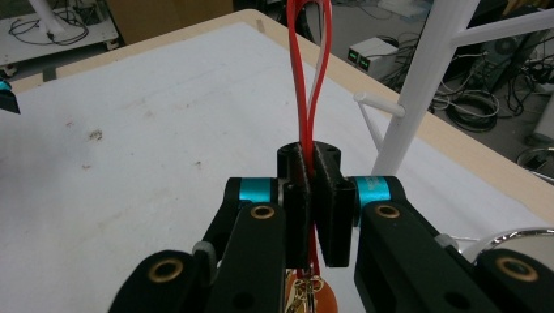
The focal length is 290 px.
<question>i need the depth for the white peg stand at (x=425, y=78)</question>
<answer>6.7 inches, roughly.</answer>
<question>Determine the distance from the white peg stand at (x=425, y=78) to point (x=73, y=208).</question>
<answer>It comes to 13.8 inches.</answer>
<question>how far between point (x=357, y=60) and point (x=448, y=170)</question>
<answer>I'd say 50.3 inches.</answer>
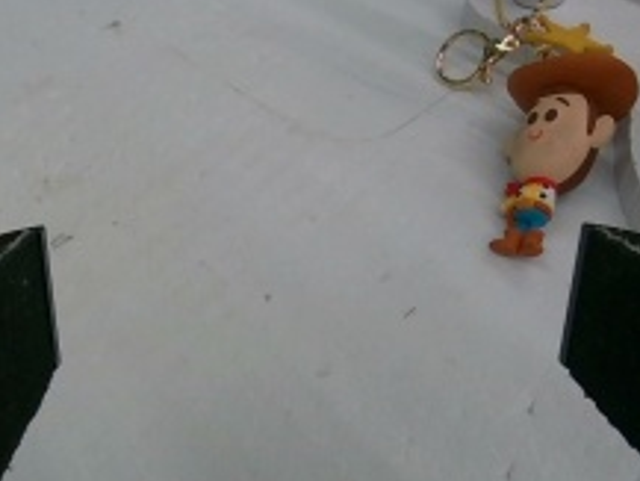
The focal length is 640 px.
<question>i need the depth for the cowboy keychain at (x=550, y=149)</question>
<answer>8.3 inches, roughly.</answer>
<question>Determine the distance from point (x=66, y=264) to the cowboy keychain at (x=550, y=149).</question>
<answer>It comes to 6.5 inches.</answer>
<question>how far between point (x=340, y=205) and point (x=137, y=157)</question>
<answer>I'd say 3.4 inches.</answer>
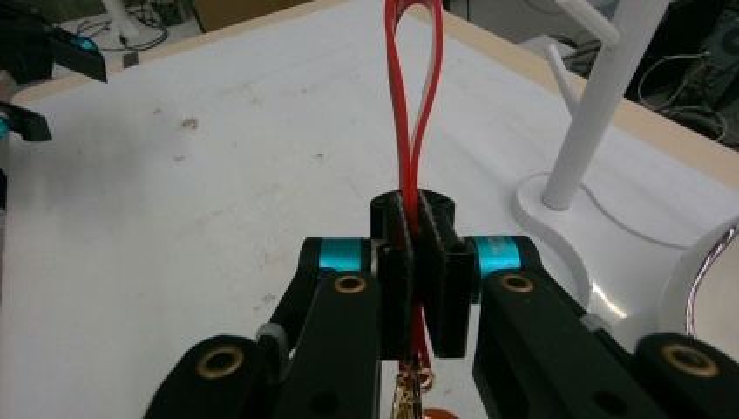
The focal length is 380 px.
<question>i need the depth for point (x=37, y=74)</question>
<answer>11.9 inches, roughly.</answer>
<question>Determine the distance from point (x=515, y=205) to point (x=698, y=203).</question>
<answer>It comes to 5.5 inches.</answer>
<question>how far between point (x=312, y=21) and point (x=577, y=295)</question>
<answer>I'd say 19.6 inches.</answer>
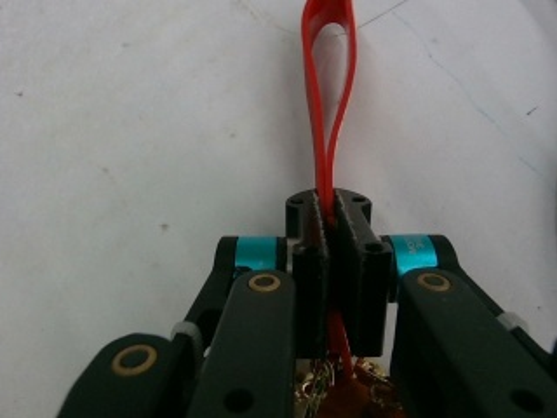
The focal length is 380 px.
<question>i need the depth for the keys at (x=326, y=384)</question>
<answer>3.1 inches, roughly.</answer>
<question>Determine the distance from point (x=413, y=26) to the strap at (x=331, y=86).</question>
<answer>It comes to 1.4 inches.</answer>
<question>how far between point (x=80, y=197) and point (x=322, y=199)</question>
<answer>I'd say 2.9 inches.</answer>
